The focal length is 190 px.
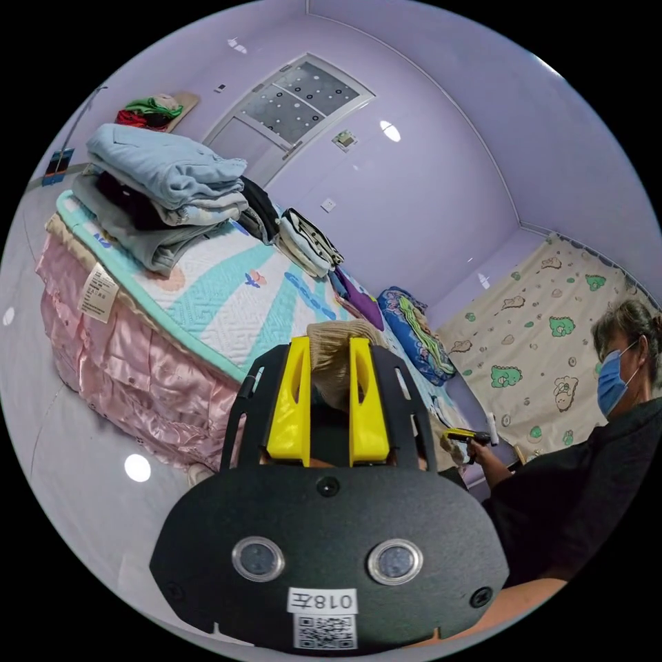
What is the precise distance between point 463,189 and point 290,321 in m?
2.383

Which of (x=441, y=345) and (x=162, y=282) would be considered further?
(x=441, y=345)

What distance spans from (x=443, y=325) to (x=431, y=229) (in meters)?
1.038

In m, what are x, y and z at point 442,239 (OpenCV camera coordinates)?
(1.201, -1.061, 1.779)

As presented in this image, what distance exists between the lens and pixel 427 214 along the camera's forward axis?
163.1 centimetres

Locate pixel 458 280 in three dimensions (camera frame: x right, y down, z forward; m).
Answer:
(1.565, -0.694, 2.057)

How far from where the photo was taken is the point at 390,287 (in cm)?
206.0

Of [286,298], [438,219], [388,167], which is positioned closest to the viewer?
[286,298]

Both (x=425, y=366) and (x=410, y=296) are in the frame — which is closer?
(x=425, y=366)

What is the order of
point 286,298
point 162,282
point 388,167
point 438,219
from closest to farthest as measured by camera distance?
point 162,282 → point 286,298 → point 388,167 → point 438,219

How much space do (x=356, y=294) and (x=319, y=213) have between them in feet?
3.773

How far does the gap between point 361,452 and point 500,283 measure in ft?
7.806

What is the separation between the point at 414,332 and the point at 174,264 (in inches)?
62.85

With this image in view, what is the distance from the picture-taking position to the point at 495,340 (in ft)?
4.358

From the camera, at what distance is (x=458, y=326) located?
5.674ft

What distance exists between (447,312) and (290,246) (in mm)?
1942

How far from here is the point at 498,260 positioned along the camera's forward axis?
1727 mm

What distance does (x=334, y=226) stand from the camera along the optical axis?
167.7cm

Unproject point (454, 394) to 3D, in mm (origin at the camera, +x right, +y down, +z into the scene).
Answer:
(1086, 520, 1497)

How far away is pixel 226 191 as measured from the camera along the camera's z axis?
0.330 metres

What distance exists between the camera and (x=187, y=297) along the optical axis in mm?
250

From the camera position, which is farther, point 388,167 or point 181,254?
point 388,167

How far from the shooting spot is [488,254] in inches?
73.32
